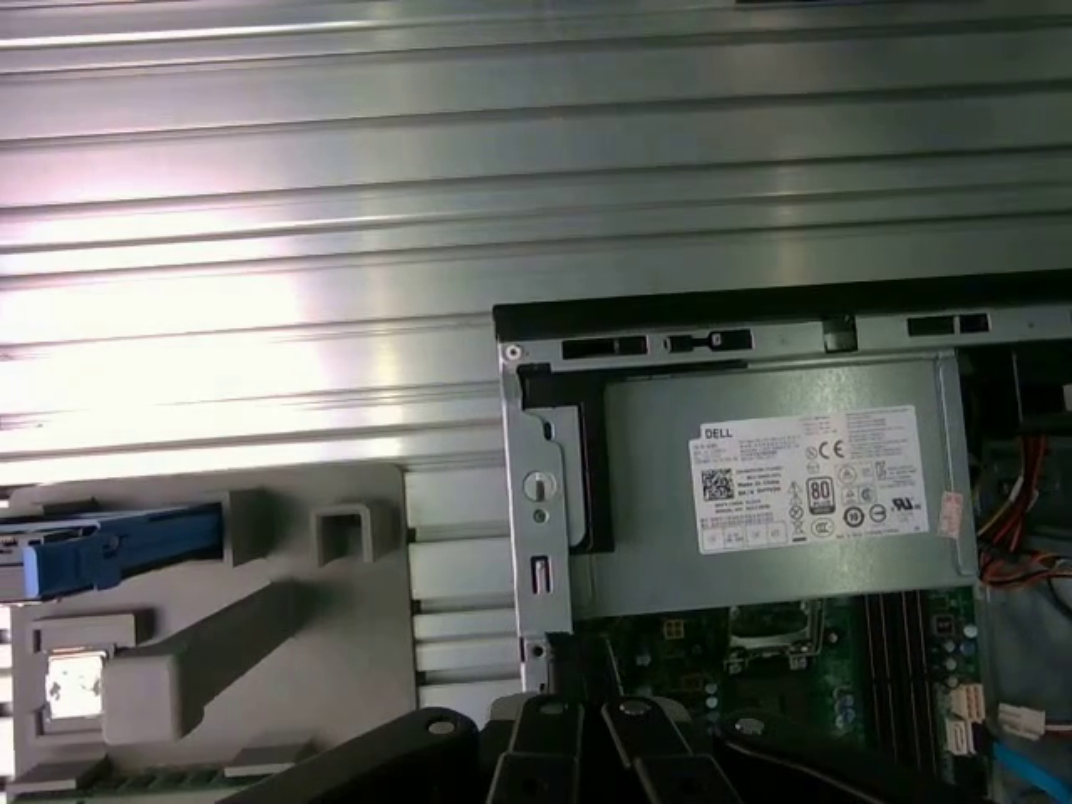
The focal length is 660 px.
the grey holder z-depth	30.6 cm
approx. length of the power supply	12.1 cm
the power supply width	7.7 cm
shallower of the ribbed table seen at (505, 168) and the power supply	the power supply
